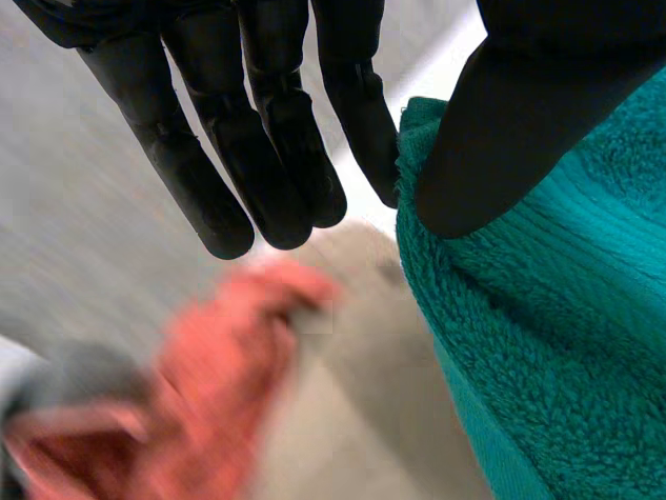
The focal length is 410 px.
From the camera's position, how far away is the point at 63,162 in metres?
0.521

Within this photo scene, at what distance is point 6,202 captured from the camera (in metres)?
0.511

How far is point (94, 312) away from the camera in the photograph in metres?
0.584

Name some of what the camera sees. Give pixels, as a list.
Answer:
- towel (544, 344)
- soft orange cloth (227, 387)

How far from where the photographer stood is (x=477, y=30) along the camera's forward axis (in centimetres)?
68.0

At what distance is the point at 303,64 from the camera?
0.595 metres

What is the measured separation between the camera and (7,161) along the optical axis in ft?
1.642

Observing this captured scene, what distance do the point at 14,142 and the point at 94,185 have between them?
9.6 cm

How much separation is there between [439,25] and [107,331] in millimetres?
688

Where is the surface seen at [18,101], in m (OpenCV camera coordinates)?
(-0.374, -0.177, 0.489)

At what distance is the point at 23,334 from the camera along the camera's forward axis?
1.828 feet

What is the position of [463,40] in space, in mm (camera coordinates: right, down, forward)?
(214, -344, 675)

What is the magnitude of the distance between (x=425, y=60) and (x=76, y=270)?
0.607 metres

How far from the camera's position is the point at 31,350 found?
56.7cm
